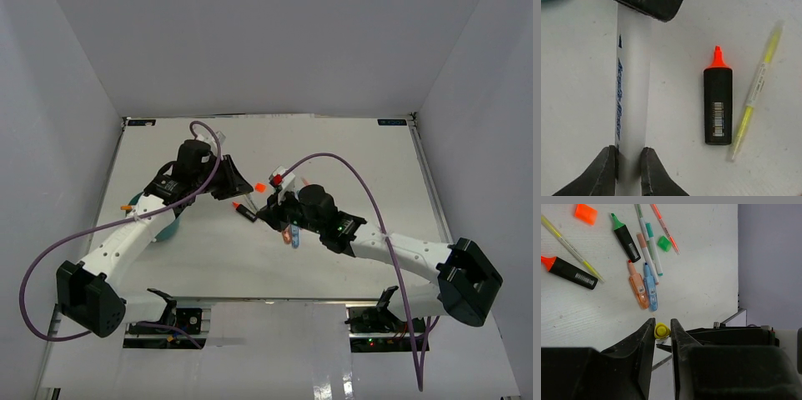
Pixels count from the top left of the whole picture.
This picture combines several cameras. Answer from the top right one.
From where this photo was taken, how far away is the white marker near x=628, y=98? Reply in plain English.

Depth: 13.5 cm.

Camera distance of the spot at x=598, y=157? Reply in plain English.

The spot at x=598, y=157 sits about 13.0 cm away.

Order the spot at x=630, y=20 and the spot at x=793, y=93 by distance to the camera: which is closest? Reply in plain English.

That would be the spot at x=630, y=20.

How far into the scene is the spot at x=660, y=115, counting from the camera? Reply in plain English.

It's roughly 33.3 cm from the lens.

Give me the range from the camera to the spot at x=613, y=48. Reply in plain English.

It's about 37.1 cm away.

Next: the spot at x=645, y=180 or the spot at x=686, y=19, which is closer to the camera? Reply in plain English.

The spot at x=645, y=180, by the look of it.

